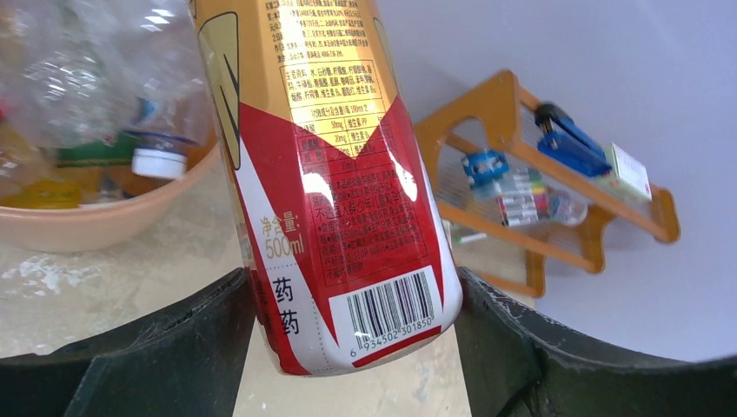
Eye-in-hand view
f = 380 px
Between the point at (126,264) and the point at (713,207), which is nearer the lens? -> The point at (126,264) is closer.
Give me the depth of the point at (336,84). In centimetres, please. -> 11.1 cm or so.
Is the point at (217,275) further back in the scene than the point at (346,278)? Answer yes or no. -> yes
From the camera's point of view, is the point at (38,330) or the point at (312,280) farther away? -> It's the point at (38,330).
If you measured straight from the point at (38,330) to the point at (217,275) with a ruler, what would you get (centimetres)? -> Around 18.0 cm, point to point.
